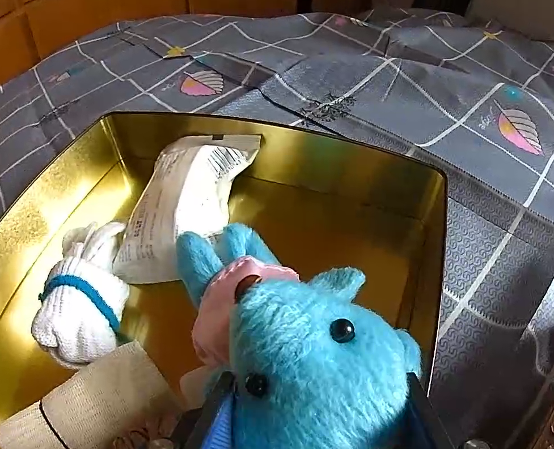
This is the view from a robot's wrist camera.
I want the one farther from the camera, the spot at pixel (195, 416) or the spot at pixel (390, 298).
the spot at pixel (390, 298)
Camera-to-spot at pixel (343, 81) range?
356 millimetres
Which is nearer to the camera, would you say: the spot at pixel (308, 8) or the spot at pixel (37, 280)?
the spot at pixel (37, 280)
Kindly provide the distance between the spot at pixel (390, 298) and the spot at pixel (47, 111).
514 millimetres
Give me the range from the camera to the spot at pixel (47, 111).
415 millimetres
